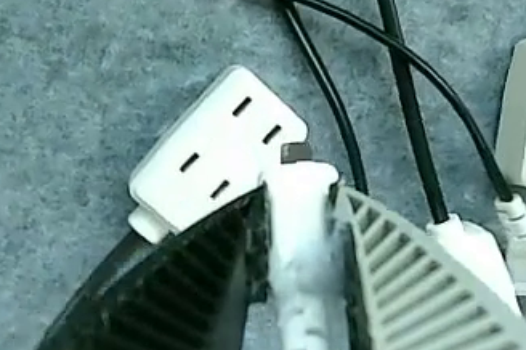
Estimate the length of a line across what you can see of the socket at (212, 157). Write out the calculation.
Real size ≈ 5.7 cm
Opposite edges: (139, 231), (275, 95)
Size in pixels = sqrt((275 - 139)^2 + (231 - 95)^2) = 192 px
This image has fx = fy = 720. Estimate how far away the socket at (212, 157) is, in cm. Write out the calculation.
Distance from the camera = focal length * real size / size in pixels = 720 * 5.7 / 192 = 21.4 cm
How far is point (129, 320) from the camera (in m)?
0.095
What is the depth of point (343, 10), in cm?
22.5
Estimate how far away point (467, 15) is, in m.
0.247
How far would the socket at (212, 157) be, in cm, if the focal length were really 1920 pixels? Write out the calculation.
Distance from the camera = focal length * real size / size in pixels = 1920 * 5.7 / 192 = 57.0 cm
